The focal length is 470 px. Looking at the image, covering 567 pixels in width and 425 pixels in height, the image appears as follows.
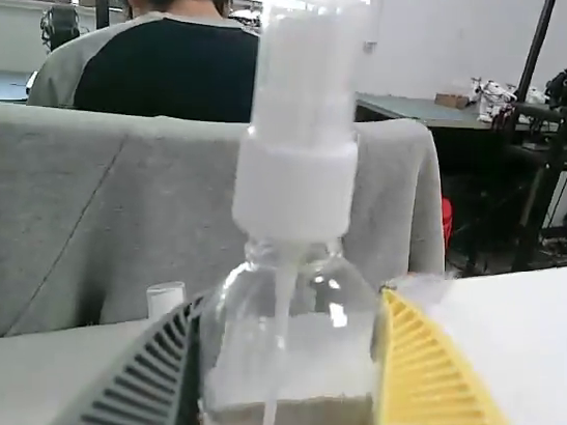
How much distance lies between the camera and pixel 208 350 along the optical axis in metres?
0.102

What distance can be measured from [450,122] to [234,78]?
1398 mm

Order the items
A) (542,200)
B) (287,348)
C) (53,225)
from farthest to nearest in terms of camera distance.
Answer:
1. (542,200)
2. (53,225)
3. (287,348)

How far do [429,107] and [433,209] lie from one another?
1.765 metres

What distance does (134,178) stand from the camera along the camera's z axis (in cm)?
37.9

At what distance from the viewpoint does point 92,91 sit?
643 mm

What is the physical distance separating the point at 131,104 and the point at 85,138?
31.1cm

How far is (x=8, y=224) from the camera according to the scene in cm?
36.7

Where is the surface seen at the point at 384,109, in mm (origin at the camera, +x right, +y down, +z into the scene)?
(431, -443, 2010)

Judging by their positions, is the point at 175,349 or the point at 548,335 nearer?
the point at 175,349

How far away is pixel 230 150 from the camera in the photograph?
0.395 m

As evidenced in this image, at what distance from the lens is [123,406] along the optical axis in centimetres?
8.4

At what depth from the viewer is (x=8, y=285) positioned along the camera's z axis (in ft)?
1.287

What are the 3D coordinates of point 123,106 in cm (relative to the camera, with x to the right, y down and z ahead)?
(-22.1, -14.7, 64.4)

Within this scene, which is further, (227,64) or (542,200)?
(542,200)

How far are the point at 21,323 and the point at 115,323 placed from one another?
0.079 meters

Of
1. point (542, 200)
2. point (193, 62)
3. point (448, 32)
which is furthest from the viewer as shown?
point (448, 32)

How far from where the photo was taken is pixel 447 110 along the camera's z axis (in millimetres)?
2076

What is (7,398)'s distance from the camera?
0.354m

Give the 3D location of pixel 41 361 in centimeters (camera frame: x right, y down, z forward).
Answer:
(-20.2, 12.4, 39.2)

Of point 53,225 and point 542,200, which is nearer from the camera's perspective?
point 53,225

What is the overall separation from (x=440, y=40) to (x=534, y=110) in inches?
34.20

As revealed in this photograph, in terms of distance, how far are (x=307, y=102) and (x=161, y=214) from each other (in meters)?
0.334
